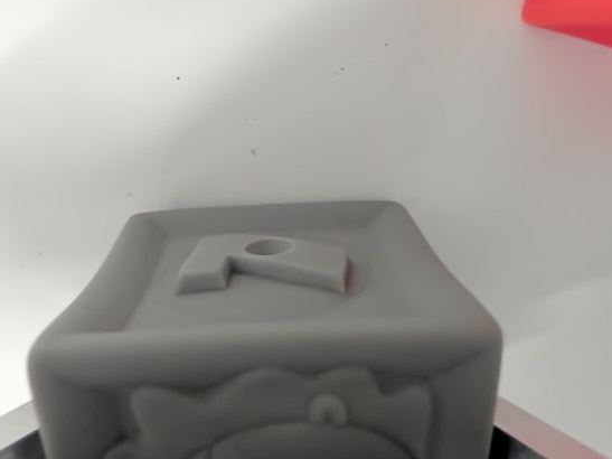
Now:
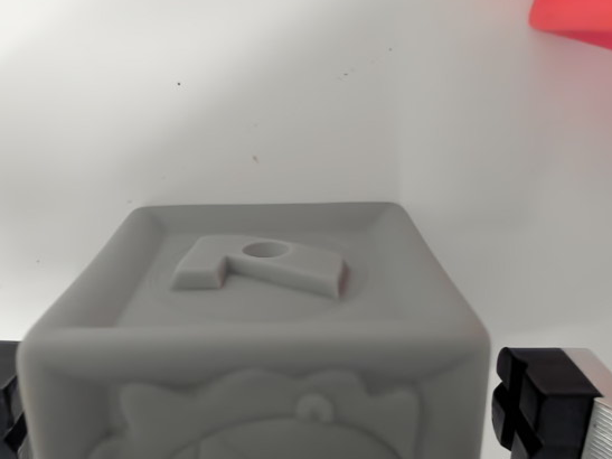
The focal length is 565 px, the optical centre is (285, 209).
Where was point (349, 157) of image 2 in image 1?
[347, 155]
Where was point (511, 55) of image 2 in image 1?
[506, 51]
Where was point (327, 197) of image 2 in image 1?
[325, 196]
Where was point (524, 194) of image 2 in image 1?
[520, 189]
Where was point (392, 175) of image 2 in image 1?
[389, 172]
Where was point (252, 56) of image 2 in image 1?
[248, 56]
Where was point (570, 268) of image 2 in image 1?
[566, 261]
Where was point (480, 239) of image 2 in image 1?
[478, 234]
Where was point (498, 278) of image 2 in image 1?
[496, 272]
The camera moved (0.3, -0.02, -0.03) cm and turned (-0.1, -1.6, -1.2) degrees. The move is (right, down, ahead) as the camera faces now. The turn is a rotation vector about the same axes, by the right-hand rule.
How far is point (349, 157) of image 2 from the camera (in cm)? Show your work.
In image 1: (347, 155)
Lens distortion: small
With the camera's turn undone = (347, 155) rotated by (0.1, 1.6, 1.2) degrees = (364, 155)
Disparity in x = 364 - 349 = 15 px
Pixels from centre = 364 - 285 = 79 px
Depth = (focal length × move right - pixels from centre × move ahead) / disparity = (565 × 0.3 - 79 × (-0.03)) / 15 = (169.5 - (-2.37)) / 15 = 171.87 / 15 = 11.5 cm
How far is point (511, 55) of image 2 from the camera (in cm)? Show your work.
In image 1: (506, 51)
Lens distortion: small
With the camera's turn undone = (506, 51) rotated by (0.1, 1.6, 1.2) degrees = (528, 53)
Disparity in x = 528 - 511 = 17 px
Pixels from centre = 528 - 285 = 243 px
Depth = (focal length × move right - pixels from centre × move ahead) / disparity = (565 × 0.3 - 243 × (-0.03)) / 17 = (169.5 - (-7.29)) / 17 = 176.79 / 17 = 10.4 cm
